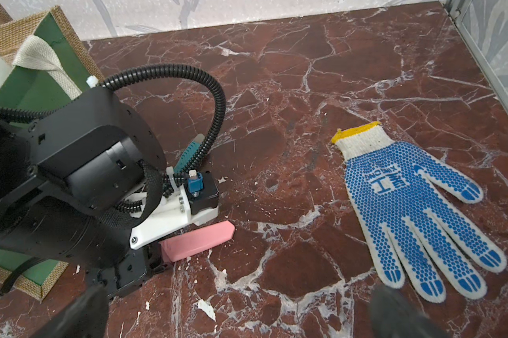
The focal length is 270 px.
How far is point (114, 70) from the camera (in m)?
0.613
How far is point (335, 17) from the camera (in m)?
0.578
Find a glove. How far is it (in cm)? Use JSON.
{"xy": [412, 224], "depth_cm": 31.7}
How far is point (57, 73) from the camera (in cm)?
28.4
